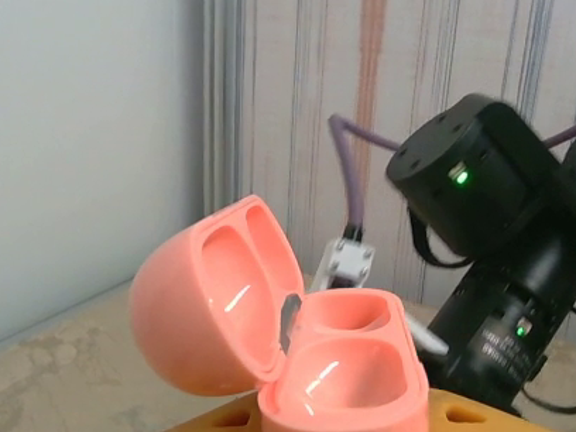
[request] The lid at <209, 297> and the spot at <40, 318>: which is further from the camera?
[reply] the spot at <40, 318>
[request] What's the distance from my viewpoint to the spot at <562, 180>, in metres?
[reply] 0.260 metres
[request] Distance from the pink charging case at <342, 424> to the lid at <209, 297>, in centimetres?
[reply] 2.2 centimetres
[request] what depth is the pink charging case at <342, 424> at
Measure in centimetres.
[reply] 6.0 centimetres
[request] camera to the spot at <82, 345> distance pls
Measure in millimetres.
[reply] 644 millimetres
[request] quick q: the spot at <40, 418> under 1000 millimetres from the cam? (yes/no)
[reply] yes
